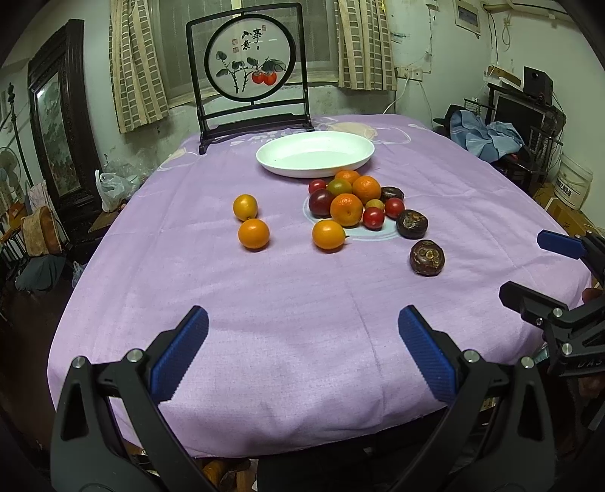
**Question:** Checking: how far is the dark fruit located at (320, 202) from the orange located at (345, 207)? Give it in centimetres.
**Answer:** 4.0 cm

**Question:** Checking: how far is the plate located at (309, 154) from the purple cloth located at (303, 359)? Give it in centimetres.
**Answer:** 45.7 cm

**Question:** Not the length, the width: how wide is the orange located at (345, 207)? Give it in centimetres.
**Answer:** 4.3 cm

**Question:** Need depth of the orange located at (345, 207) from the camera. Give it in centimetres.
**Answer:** 29.4 cm

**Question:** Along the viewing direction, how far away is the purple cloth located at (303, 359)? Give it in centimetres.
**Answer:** 16.8 cm

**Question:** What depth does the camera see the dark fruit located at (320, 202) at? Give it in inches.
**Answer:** 12.5 in

